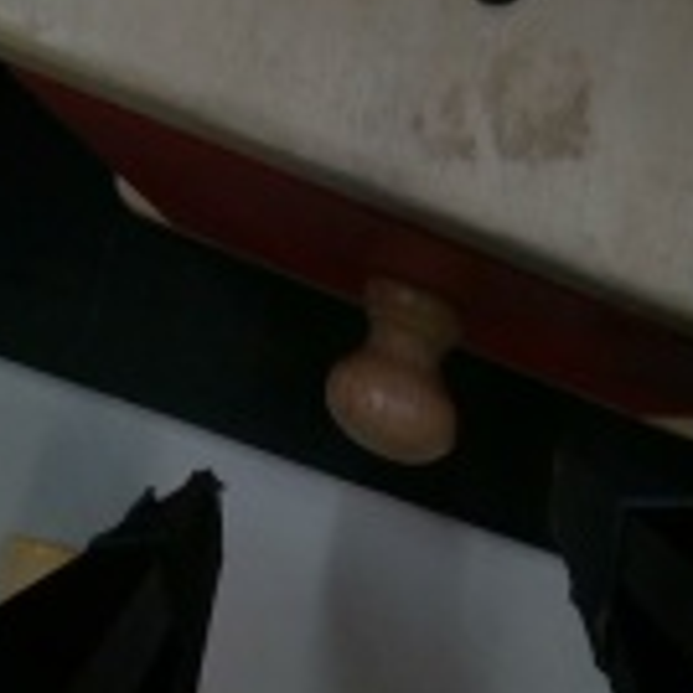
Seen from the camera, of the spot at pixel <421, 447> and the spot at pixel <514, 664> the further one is the spot at pixel <514, 664>.
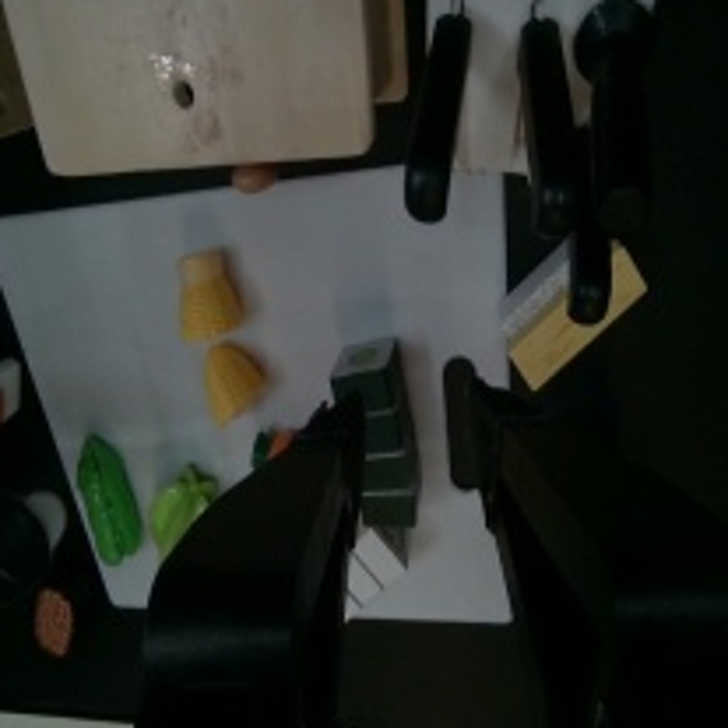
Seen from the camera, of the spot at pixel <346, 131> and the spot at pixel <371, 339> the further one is the spot at pixel <371, 339>.
